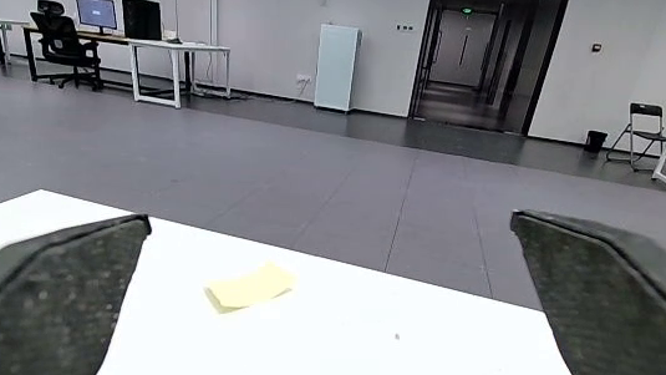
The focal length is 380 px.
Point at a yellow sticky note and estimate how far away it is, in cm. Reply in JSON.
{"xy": [269, 280], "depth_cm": 43.1}
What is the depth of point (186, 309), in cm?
37.4
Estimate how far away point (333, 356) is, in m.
0.341
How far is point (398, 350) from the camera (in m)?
0.357
